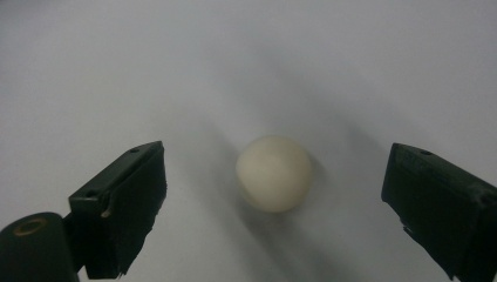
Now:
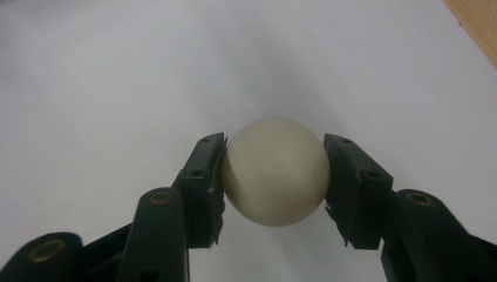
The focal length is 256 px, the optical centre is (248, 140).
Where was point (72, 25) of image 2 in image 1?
[46, 18]
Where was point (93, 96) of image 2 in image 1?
[66, 79]
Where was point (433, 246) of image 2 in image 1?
on the gripper
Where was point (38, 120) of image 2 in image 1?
[12, 110]
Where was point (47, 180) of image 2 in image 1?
[18, 169]
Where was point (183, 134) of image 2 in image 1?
[161, 100]
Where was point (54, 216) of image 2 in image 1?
[24, 208]
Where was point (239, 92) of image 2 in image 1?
[219, 48]
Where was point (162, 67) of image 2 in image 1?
[135, 39]
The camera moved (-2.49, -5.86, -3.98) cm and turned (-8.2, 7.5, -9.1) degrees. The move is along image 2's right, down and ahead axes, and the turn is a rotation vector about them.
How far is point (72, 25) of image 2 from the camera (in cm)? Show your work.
Same point in image 1: (46, 18)
Lens distortion: small
Without the rotation = (46, 18) rotated by (8.2, -7.5, 9.1) degrees = (-9, -93)
Shift in y = -93 - 25 = -118 px
Pixels from centre = -93 - 140 = -233 px
Depth = (focal length * move down - pixels from centre * move ahead) / shift = (256 * (-5.86) - (-233) * (-3.98)) / (-118) = (-1500.16 - 927.34) / (-118) = -2427.5 / (-118) = 20.6 cm
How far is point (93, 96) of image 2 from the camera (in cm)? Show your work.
Same point in image 1: (66, 79)
Lens distortion: small
Without the rotation = (66, 79) rotated by (8.2, -7.5, 9.1) degrees = (15, -8)
Shift in y = -8 - 96 = -104 px
Pixels from centre = -8 - 140 = -148 px
Depth = (focal length * move down - pixels from centre * move ahead) / shift = (256 * (-5.86) - (-148) * (-3.98)) / (-104) = (-1500.16 - 589.04) / (-104) = -2089.2 / (-104) = 20.1 cm
